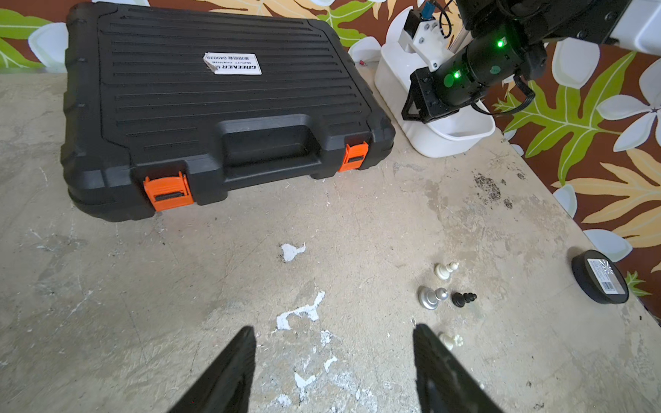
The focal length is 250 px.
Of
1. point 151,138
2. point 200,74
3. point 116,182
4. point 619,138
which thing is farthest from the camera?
point 619,138

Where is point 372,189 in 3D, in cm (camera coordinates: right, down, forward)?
(6.6, -2.6, 39.3)

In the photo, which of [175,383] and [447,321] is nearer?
[175,383]

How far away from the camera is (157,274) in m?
0.268

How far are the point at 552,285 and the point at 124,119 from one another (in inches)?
23.98

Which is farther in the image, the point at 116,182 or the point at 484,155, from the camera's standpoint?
the point at 484,155

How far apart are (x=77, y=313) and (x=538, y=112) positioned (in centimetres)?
82.7

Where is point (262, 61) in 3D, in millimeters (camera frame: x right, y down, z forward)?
(-95, -189, 348)

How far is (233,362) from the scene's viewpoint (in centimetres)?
7.7

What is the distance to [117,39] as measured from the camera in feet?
0.977

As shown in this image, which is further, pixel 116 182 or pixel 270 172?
pixel 270 172

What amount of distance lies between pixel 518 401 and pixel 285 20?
1.962 ft

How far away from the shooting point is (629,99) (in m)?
0.428

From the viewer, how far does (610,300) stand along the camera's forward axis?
0.386 metres

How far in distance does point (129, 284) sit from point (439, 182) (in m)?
0.442

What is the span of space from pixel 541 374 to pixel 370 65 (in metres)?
0.610

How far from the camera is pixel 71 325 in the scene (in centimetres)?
23.4

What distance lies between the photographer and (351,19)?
0.493 meters

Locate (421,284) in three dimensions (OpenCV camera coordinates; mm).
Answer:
(122, 97, 339)

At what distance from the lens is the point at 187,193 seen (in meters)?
0.271

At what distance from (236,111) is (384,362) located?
0.312m

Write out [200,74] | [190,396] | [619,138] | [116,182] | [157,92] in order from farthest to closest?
[619,138], [200,74], [157,92], [116,182], [190,396]

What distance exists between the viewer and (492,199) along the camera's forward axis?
1.492 ft
